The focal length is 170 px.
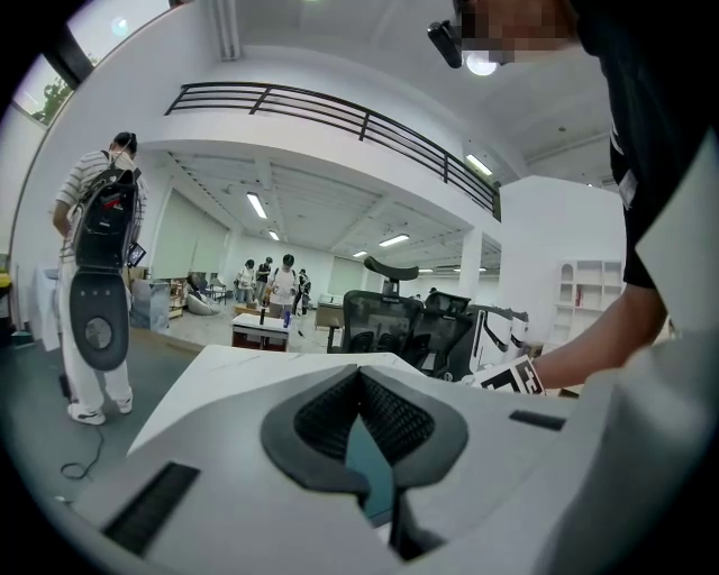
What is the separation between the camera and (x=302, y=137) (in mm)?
1503

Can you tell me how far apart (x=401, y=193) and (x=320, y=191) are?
1.44m

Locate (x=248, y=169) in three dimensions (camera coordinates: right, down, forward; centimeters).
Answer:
(-172.8, -184.9, 210.7)

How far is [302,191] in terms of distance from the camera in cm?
278.3

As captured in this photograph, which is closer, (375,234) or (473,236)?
(473,236)

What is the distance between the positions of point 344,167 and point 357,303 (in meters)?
1.66

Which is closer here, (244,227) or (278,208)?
(278,208)

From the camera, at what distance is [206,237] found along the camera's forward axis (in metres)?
3.47

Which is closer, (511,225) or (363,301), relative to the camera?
(363,301)

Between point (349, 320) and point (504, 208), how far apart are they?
3.86m

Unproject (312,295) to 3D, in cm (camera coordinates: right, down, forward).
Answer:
(-138.6, 33.7, 513.6)

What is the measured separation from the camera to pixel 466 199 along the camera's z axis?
2.34m

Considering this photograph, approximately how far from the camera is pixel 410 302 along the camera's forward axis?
105.8 centimetres

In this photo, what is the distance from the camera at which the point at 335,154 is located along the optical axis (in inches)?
64.89

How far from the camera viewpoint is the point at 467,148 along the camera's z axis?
311.4 centimetres

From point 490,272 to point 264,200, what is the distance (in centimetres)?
589.5

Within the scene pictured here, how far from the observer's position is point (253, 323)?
158.0cm
